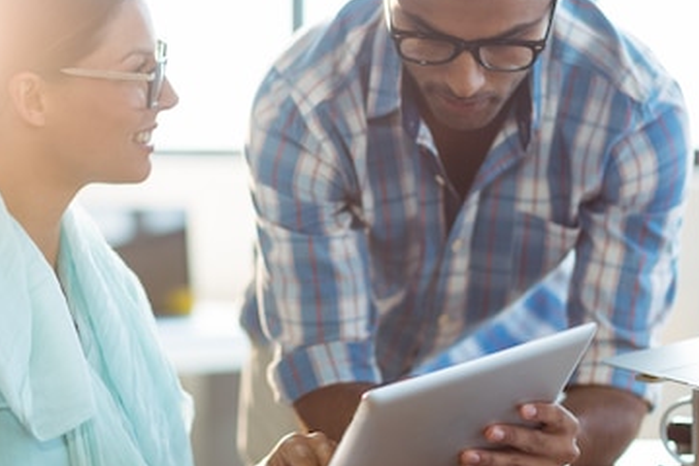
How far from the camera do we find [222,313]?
3.54m

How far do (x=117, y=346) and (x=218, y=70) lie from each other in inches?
99.9

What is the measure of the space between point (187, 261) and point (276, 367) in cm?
164

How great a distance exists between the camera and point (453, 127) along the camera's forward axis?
1.82 meters

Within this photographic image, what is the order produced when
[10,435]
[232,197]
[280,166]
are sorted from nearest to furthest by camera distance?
[10,435], [280,166], [232,197]

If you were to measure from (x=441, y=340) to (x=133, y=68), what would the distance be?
687mm

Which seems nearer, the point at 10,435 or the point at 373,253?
the point at 10,435

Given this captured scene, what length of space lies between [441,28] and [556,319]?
0.67 meters

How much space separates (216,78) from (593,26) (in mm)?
2341

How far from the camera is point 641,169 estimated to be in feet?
5.96

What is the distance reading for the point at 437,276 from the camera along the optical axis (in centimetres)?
201

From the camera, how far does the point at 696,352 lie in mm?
1513

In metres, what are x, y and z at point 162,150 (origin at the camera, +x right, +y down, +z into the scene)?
(-0.56, -0.25, 4.19)

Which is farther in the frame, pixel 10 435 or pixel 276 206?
pixel 276 206

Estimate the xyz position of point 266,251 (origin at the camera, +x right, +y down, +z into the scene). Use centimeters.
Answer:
(-11, 3, 193)

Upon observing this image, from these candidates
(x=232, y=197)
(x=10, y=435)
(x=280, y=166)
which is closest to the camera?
(x=10, y=435)

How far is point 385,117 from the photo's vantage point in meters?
1.92

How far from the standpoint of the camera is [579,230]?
192 cm

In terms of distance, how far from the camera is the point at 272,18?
401 centimetres

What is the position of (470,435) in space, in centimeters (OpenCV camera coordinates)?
(12, 20, 139)

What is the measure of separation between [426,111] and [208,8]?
7.50ft

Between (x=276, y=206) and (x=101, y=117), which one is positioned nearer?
(x=101, y=117)

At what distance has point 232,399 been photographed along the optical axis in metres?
3.63
